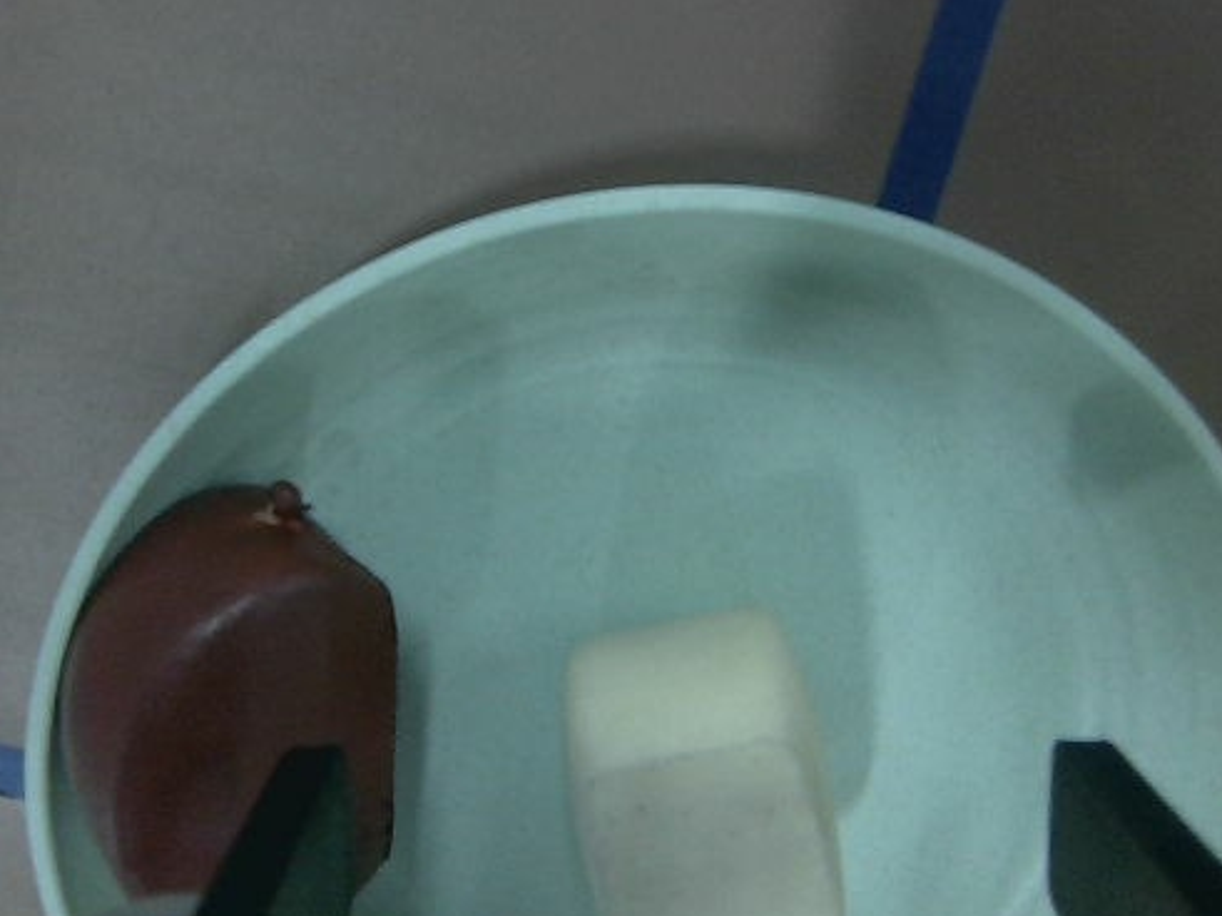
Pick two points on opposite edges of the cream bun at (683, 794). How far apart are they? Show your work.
Physical span ≈ 3.6 cm
Edges: (574, 809), (823, 776)
Span in the image = √((823 − 574)² + (809 − 776)²) = 251 px
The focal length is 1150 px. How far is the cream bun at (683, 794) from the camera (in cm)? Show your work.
Distance = focal length × physical span / span in the image = 1150 × 3.6 / 251 = 16.5 cm
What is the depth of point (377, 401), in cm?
17.8
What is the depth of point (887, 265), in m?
0.164
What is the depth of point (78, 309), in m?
0.180
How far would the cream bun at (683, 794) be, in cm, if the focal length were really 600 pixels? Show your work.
Distance = focal length × physical span / span in the image = 600 × 3.6 / 251 = 8.6 cm
